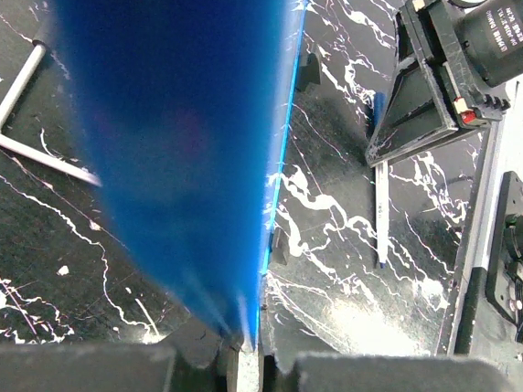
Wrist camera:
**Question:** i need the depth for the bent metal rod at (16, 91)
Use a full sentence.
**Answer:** Relative to the camera, the bent metal rod at (16, 91) sits at a depth of 172 mm.

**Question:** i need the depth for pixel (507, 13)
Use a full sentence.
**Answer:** Relative to the camera, pixel (507, 13) sits at a depth of 227 mm.

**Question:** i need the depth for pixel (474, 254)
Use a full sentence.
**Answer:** Relative to the camera, pixel (474, 254) sits at a depth of 386 mm.

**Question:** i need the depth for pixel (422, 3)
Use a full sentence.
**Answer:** Relative to the camera, pixel (422, 3) sits at a depth of 253 mm.

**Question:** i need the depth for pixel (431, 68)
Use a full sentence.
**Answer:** Relative to the camera, pixel (431, 68) sits at a depth of 257 mm.

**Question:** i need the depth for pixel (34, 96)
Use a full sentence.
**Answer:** Relative to the camera, pixel (34, 96) sits at a depth of 178 mm.

